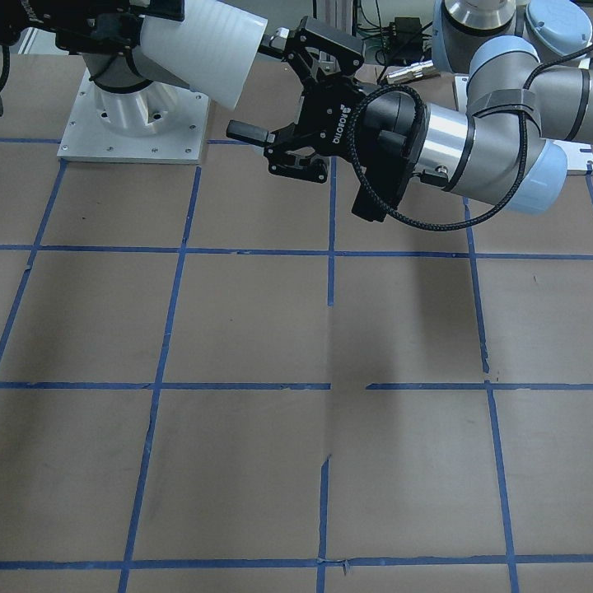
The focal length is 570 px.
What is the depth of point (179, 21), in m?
0.439
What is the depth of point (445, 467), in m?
0.801
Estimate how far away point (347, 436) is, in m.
0.818
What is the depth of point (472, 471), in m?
0.798
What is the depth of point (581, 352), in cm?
89.9
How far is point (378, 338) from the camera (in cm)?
89.5
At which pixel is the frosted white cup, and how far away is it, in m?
(211, 51), 0.448 m
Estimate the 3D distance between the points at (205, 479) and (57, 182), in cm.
61.8
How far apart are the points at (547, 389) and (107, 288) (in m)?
0.705
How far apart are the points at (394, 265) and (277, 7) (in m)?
1.847
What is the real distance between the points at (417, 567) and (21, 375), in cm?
62.4
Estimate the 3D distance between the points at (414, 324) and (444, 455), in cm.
20.9
